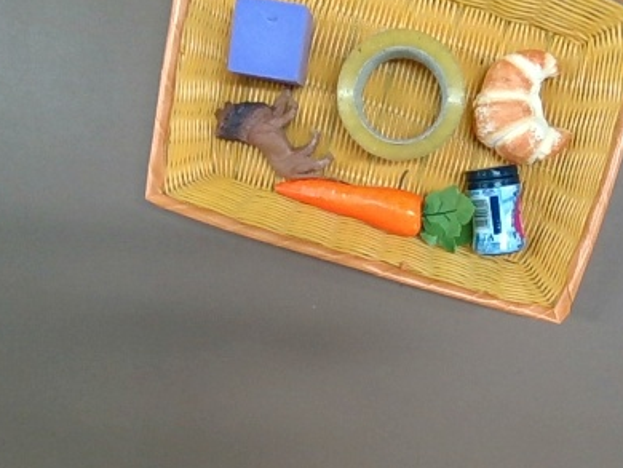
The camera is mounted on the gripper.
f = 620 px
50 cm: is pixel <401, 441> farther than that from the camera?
Yep.
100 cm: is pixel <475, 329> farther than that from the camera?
Nope.
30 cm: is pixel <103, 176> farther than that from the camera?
Yep.
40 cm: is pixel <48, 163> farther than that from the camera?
Yep.
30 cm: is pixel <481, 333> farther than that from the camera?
Yep.
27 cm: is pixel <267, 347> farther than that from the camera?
Yep.
